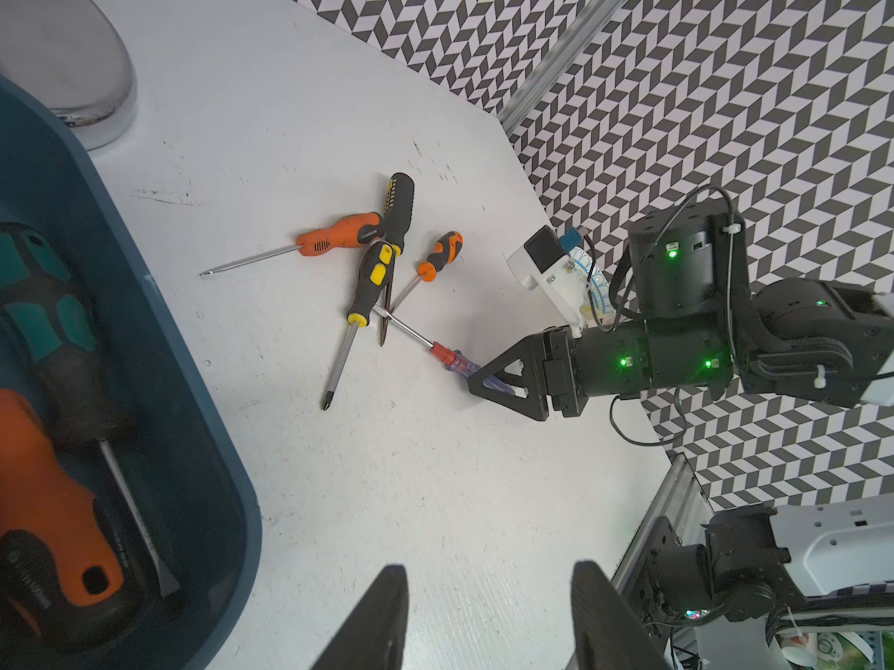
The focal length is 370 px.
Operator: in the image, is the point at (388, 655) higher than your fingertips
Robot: No.
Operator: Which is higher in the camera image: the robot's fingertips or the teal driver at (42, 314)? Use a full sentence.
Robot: In the camera image, the teal driver at (42, 314) appears higher than the robot's fingertips.
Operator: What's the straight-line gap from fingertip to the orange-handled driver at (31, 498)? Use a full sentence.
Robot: Measured at the fingertips, my distance to the orange-handled driver at (31, 498) is 167mm.
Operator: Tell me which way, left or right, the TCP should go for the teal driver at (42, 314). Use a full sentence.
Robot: Measured against the claw, the teal driver at (42, 314) lies left.
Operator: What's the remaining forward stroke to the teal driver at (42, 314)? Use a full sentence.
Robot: Depth-wise, along the approach, the teal driver at (42, 314) lies in front of the fingers by 87mm.
